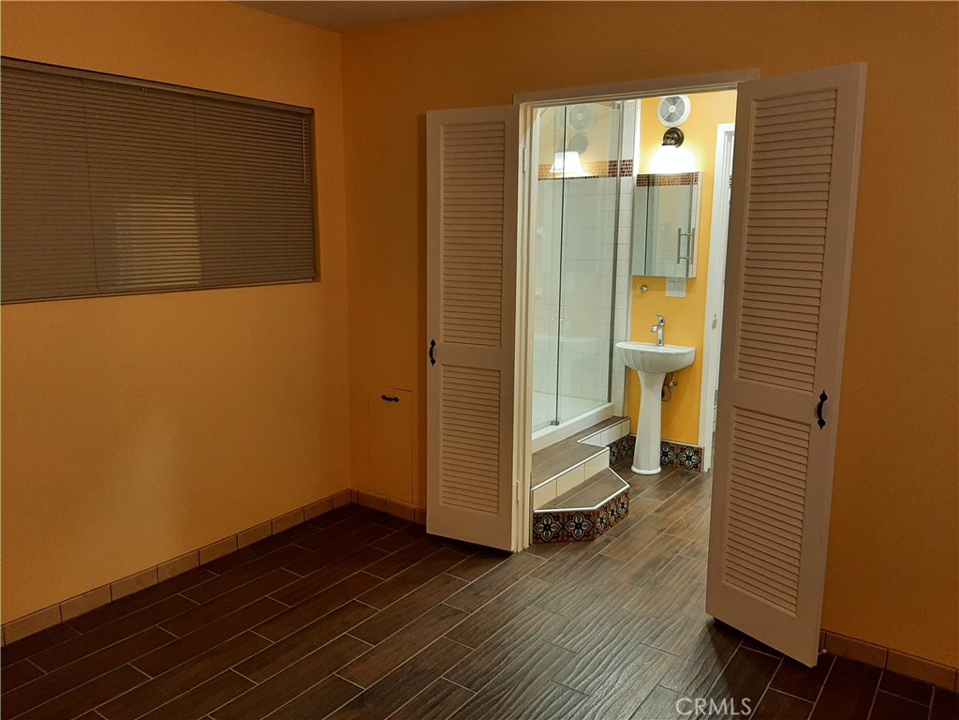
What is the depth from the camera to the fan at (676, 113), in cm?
439.4
